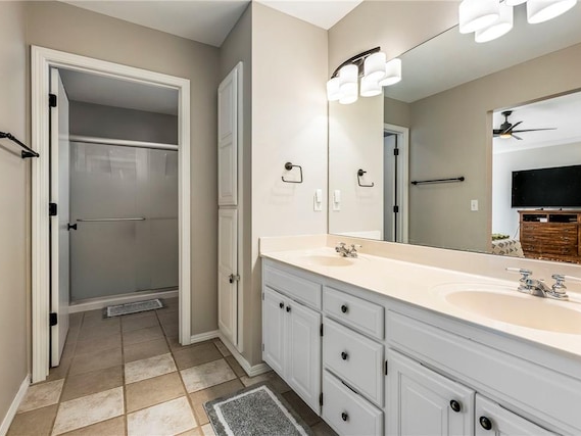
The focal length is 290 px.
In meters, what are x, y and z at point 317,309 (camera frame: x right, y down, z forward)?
(0.14, 0.47, 1.47)

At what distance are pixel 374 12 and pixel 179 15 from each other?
4.52 ft

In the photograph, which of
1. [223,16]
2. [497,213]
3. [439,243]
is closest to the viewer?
[497,213]

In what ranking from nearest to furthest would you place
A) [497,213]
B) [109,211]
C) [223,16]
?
[497,213]
[223,16]
[109,211]

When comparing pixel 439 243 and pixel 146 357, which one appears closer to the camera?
pixel 439 243

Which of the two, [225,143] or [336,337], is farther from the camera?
[225,143]

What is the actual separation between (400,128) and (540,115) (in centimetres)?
73

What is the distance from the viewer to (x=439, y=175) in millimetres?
1583

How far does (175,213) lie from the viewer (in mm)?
3871

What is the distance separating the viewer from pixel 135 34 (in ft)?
7.35

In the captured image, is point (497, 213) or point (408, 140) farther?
point (408, 140)

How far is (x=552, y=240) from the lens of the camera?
1135 millimetres

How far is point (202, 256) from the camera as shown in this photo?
2.53 m

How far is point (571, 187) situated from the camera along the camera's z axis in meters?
1.08

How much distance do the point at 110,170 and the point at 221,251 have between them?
2084 mm

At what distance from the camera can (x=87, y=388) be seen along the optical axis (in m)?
1.87

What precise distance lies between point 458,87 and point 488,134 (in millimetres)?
311

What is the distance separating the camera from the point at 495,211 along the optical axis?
4.31 feet

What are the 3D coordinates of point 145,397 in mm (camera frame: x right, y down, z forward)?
(-868, 1079, 1769)

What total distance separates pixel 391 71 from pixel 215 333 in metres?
2.42

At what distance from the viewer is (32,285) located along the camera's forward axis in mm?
1942

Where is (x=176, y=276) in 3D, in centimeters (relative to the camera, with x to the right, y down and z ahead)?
(-150, 77, 388)

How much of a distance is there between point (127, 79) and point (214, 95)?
0.66 metres
